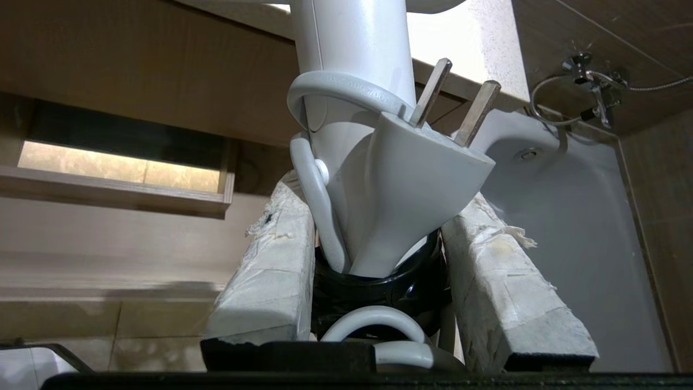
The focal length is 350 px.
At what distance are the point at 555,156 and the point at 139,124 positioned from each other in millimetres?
1045

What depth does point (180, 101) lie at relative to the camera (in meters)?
0.54

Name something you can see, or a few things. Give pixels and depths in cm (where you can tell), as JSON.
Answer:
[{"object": "drawer", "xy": [108, 244], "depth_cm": 69.3}, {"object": "white fixture", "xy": [568, 216], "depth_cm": 95.4}, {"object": "two-pronged plug", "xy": [427, 163]}, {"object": "hair dryer", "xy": [357, 53]}, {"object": "hose valve", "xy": [590, 86], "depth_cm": 78.0}]

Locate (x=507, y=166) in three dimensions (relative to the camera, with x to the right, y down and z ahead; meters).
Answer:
(0.424, -0.078, 0.921)

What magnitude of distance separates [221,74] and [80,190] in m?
0.41

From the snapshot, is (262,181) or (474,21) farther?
(262,181)

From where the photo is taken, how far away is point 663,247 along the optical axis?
3.250 ft

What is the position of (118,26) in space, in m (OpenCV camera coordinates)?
(-0.256, -0.190, 0.390)

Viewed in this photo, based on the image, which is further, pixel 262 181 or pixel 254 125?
pixel 262 181

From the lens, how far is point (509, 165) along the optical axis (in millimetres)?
924

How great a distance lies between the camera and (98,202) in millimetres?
692

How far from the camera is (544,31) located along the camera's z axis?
2.306 feet

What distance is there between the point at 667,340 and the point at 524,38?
3.115 ft

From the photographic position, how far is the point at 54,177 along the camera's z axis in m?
0.62

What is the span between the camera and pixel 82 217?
0.68m

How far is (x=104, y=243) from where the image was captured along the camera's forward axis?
2.263ft

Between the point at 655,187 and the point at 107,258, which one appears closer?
the point at 107,258

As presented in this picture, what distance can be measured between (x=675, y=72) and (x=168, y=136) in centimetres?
119.3
